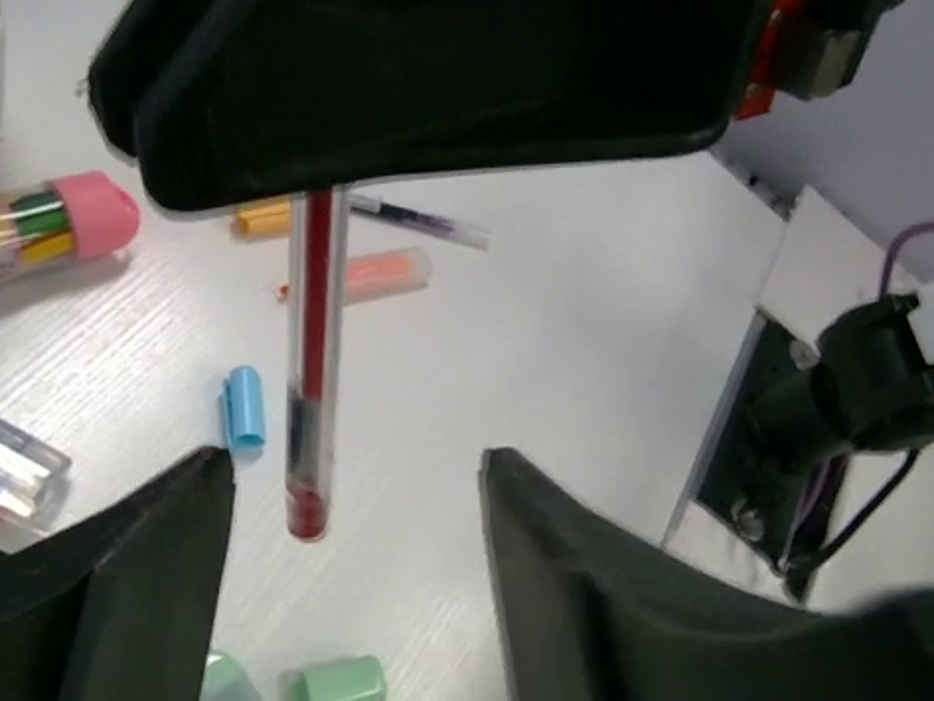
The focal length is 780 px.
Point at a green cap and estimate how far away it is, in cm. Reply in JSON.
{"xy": [346, 686], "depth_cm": 36.2}
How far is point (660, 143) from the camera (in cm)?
10.6
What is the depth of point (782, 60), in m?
0.107
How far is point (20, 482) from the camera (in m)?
0.341
